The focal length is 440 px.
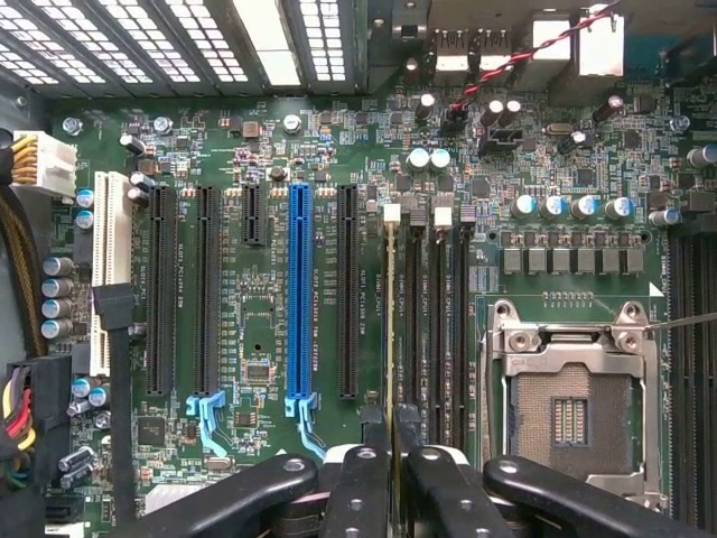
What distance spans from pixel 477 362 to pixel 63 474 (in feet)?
0.608

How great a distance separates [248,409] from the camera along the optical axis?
0.194m

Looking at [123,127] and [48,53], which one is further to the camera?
[123,127]

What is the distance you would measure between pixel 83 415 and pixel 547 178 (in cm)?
23.2

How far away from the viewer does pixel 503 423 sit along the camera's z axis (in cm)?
18.6

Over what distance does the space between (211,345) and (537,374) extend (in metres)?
0.139

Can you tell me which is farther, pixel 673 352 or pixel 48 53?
pixel 673 352

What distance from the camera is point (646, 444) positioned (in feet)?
0.613

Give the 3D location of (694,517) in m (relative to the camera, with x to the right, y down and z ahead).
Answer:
(0.142, 0.103, 0.185)

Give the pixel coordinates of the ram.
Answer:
[388, 336]

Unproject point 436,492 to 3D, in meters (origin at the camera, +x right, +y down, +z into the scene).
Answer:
(0.016, 0.044, 0.088)

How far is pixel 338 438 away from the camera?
0.192 metres

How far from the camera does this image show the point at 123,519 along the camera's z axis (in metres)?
0.190

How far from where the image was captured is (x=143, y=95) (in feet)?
0.648

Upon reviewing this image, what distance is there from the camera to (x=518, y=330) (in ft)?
0.615

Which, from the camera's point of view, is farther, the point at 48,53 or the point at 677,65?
the point at 677,65

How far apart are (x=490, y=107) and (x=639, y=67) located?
7.1 cm

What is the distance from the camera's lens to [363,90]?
0.194m

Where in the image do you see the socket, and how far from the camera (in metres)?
[571,414], 0.188 metres
